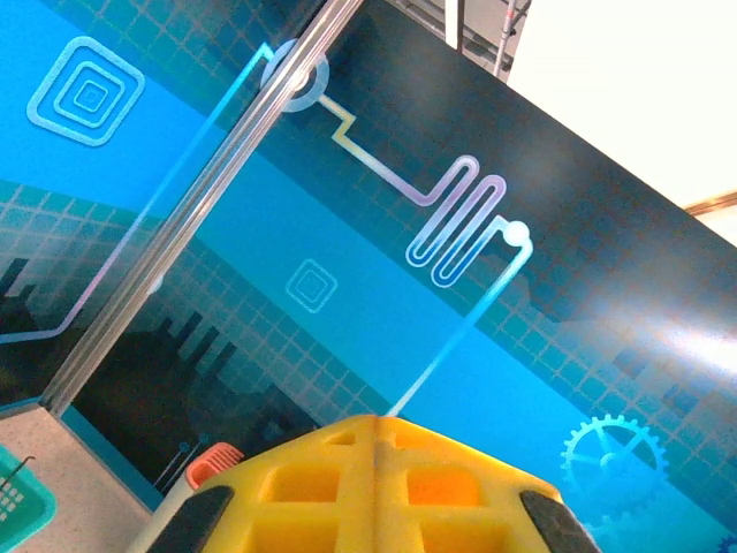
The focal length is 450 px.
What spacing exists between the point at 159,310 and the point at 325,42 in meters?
0.56

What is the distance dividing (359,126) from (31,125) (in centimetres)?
45.7

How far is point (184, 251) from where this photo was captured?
82.0cm

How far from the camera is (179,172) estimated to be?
0.73 metres

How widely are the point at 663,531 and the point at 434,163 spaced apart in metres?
0.67

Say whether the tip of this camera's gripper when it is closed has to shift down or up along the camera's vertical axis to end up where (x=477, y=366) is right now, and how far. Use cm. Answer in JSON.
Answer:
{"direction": "down", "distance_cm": 11.3}

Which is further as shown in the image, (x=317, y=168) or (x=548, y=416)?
(x=317, y=168)

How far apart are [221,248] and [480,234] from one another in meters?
0.45

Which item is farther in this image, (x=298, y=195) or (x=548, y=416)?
(x=298, y=195)

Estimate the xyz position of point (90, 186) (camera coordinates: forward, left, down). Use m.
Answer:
(0.608, 0.381, -0.123)

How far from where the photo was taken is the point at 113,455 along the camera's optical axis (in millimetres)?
825

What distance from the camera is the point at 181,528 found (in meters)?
0.06

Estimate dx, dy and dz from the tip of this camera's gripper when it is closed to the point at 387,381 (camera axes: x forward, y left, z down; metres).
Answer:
(0.661, -0.031, 0.144)

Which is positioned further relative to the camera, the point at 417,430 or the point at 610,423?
the point at 610,423

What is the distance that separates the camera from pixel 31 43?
43.9 cm

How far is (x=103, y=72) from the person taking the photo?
51.6 cm

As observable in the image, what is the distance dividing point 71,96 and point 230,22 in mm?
236

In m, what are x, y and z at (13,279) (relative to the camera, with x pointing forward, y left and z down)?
(0.606, 0.485, 0.005)

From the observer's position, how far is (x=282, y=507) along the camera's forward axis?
0.06 meters

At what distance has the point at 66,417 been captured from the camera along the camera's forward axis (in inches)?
32.61

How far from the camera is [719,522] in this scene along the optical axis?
66.1cm

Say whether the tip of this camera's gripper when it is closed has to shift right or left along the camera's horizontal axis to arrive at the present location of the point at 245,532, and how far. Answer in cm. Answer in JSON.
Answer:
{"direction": "left", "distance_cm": 1.6}

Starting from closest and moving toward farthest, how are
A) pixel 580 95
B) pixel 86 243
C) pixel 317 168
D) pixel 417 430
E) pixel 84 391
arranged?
pixel 417 430 → pixel 86 243 → pixel 317 168 → pixel 84 391 → pixel 580 95

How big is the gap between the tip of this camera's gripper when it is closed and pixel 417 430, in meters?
0.01

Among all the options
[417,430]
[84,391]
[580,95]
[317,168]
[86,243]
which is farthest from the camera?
[580,95]

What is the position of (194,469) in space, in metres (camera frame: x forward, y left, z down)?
(0.618, 0.242, 0.269)

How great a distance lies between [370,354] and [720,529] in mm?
581
